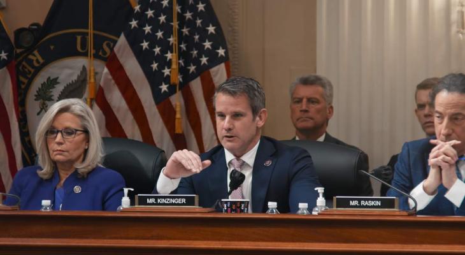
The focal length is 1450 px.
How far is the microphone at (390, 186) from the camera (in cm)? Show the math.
Opposite edges: (362, 169), (416, 211)
Real span across the line of sight ≈ 28.1 cm
Apparent span = √((416 − 362)² + (211 − 169)²) = 68 px
Distance = focal length × real span ÷ apparent span = 1450 × 28.1 ÷ 68 = 599.2 cm
